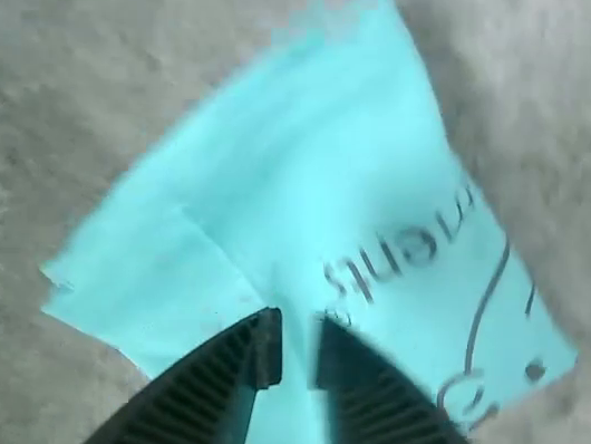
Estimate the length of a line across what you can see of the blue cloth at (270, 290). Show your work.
Actual span ≈ 15.6 cm
Edges: (138, 365), (470, 179)
Apparent span = √((470 − 138)² + (365 − 179)²) = 381 px
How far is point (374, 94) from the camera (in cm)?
17.6
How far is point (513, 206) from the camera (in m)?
0.194
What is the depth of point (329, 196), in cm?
18.6
